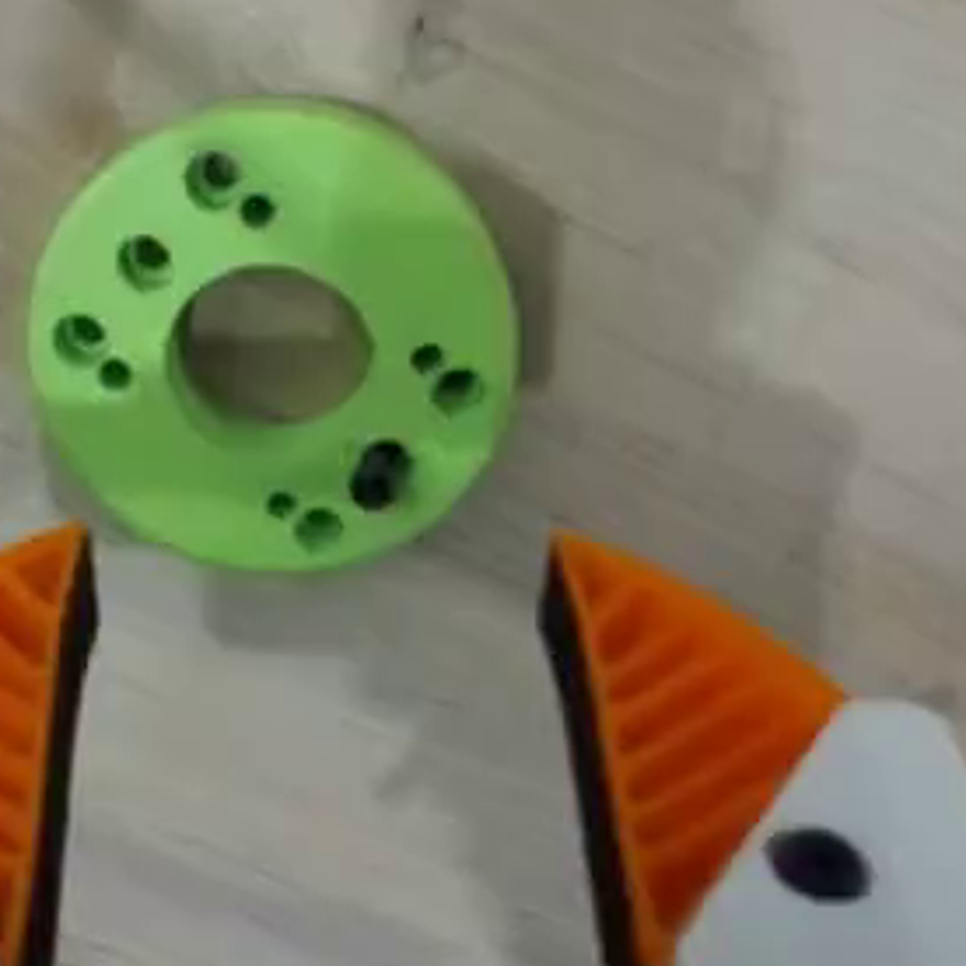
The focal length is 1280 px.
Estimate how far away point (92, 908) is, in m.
0.318
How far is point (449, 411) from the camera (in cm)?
23.3
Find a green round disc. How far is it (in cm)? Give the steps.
Pixel: (278, 183)
Endpoints: (105, 167), (446, 509)
Size in pixels = √((446 − 105)² + (509 − 167)²) = 483 px
Real size ≈ 8.6 cm
Distance from the camera = focal length × real size / size in pixels = 1280 × 8.6 / 483 = 22.8 cm
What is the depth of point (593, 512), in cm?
26.1
